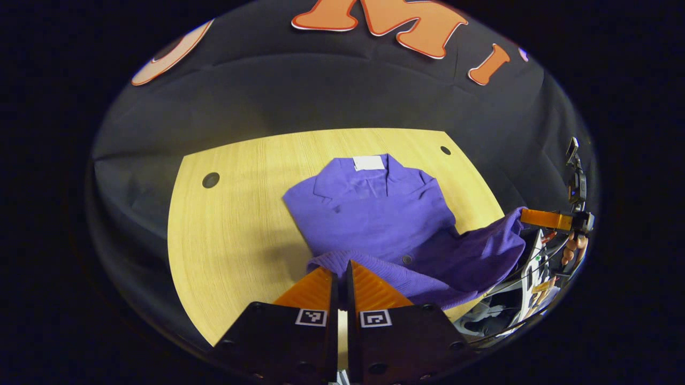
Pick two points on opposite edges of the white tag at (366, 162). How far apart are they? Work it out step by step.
Real span ≈ 8.6 cm
Edges: (354, 163), (382, 162)
Apparent span = √((382 − 354)² + (163 − 162)²) = 28 px
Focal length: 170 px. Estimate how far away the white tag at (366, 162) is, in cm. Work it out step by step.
Depth = focal length × real span / apparent span = 170 × 8.6 / 28 = 52.2 cm
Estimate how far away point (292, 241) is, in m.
0.34
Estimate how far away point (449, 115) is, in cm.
54.2
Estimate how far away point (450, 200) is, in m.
0.47
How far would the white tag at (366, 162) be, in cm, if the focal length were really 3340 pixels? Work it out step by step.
Depth = focal length × real span / apparent span = 3340 × 8.6 / 28 = 1025.9 cm
